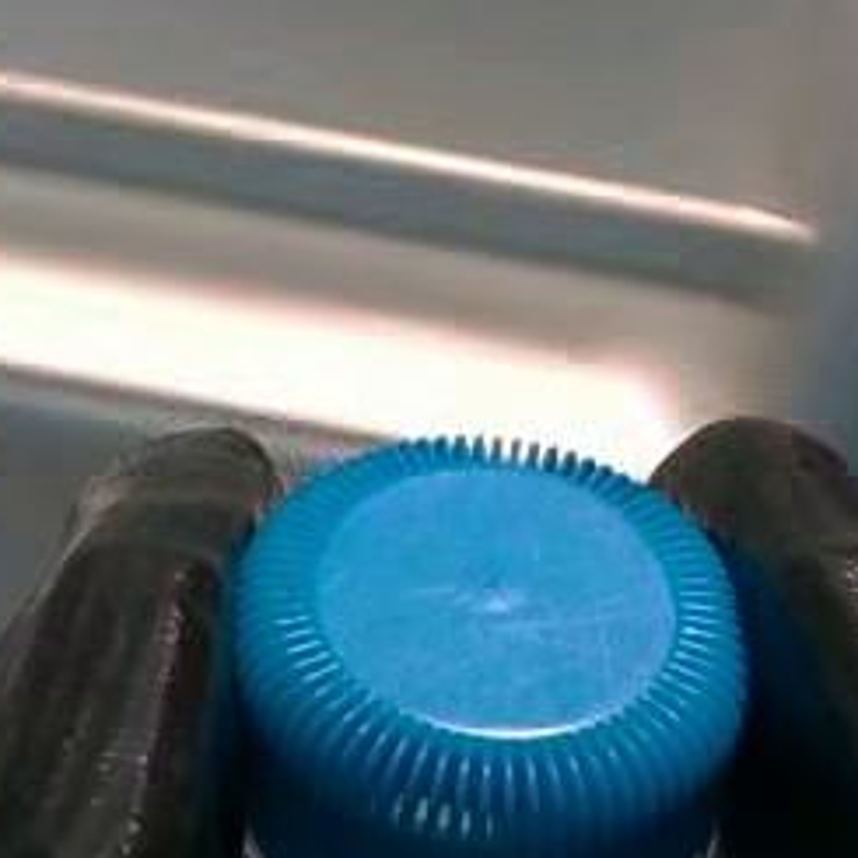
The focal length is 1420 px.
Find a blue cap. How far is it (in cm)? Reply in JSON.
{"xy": [488, 639], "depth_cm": 7.5}
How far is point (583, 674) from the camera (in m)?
0.074
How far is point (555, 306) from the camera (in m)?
0.239
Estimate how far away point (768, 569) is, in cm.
7.7
